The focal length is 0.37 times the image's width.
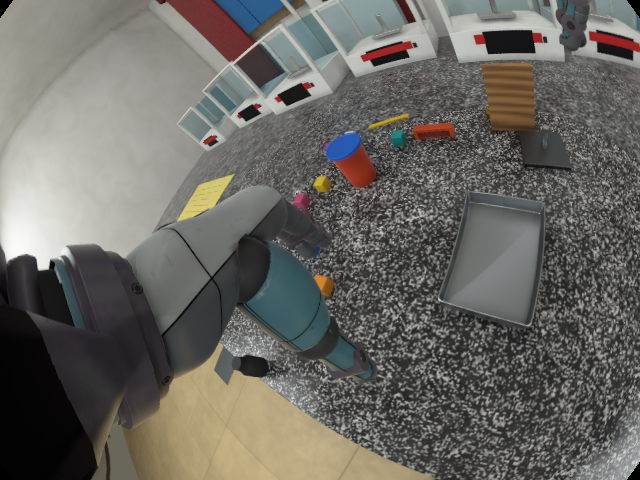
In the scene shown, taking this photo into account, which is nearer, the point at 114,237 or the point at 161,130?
the point at 114,237

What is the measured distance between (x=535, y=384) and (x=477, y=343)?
0.126m

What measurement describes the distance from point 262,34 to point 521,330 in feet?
10.290

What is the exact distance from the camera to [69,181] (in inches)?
57.22

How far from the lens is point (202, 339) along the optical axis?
6.8cm

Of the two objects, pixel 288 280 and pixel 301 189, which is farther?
pixel 301 189

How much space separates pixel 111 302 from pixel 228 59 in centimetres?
337.6

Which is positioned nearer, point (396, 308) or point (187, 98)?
point (396, 308)

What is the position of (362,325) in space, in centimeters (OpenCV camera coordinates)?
(7.9, 15.8, 41.1)

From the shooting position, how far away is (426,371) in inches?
12.01

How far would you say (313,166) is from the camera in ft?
2.554

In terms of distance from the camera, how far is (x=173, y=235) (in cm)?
7.2

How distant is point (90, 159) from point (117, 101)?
0.768m

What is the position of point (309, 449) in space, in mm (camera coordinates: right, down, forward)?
(-63, 1249, 1005)

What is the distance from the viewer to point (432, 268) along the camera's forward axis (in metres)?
0.388

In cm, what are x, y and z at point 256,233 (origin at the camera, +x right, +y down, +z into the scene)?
(-3.0, -0.3, 10.8)

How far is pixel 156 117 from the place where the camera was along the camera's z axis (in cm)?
214.5

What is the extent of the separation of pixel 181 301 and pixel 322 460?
5.001 feet

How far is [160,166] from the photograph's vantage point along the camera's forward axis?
2324 mm

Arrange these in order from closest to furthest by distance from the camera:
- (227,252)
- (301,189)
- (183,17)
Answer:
(227,252), (301,189), (183,17)

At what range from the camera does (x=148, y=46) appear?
5.681 ft

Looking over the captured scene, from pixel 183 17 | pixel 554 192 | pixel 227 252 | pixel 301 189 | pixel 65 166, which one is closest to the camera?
pixel 227 252

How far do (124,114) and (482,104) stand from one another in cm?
328.9
